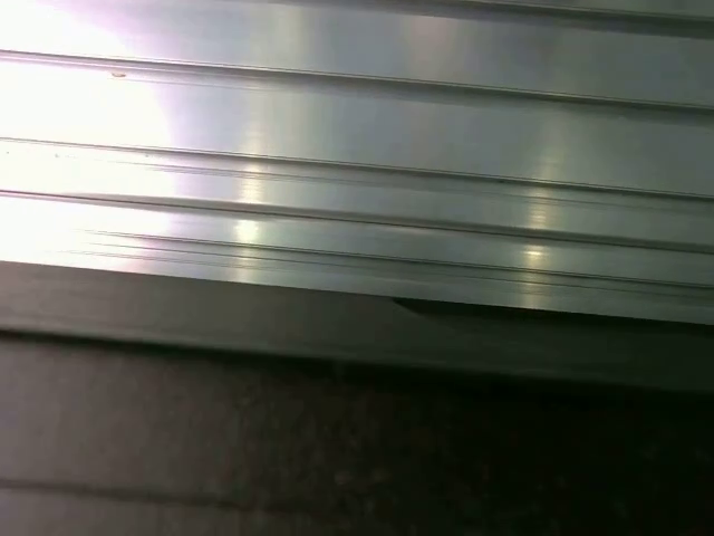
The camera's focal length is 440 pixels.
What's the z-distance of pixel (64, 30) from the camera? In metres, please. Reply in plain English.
Pixel (64, 30) appears at a camera distance of 0.199 metres.

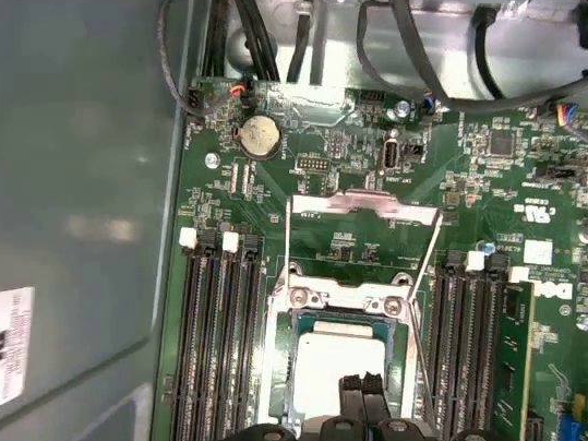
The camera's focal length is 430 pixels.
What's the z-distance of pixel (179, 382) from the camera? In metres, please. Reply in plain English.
Pixel (179, 382) appears at a camera distance of 0.217 metres.

